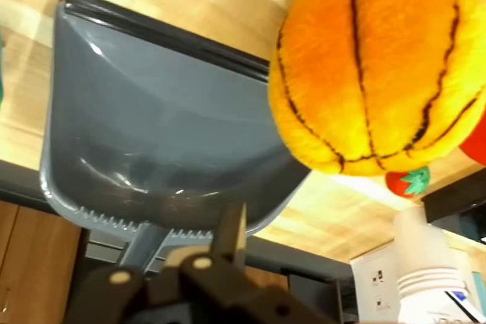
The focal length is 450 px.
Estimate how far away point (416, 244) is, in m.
0.544
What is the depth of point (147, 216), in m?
0.405
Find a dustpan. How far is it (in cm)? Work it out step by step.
Pixel: (164, 115)
Opposite edges: (49, 97), (298, 188)
Size in the image = sqrt((298 - 49)^2 + (188 - 97)^2) = 265 px
Real size ≈ 21.6 cm
Depth = focal length * real size / size in the image = 450 * 21.6 / 265 = 36.7 cm
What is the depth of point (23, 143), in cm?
40.1
